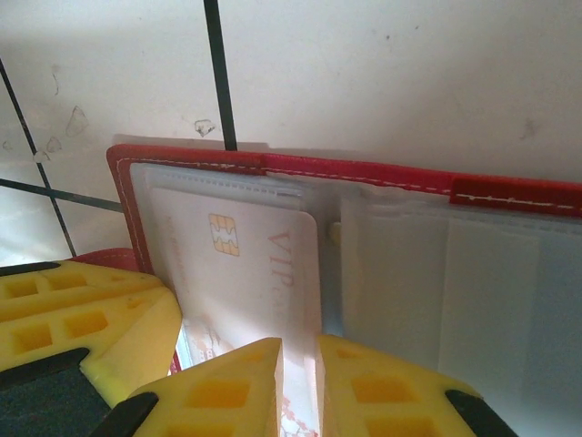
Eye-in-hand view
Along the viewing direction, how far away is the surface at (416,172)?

It's about 7.0 cm away.

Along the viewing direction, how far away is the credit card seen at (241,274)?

It's about 9.6 cm away.

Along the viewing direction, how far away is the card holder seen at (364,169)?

It's about 7.5 cm away.

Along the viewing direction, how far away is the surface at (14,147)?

It's about 14.8 cm away.

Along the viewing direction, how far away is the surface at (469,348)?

It's about 7.1 cm away.

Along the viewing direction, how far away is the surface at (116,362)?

It's about 8.9 cm away.

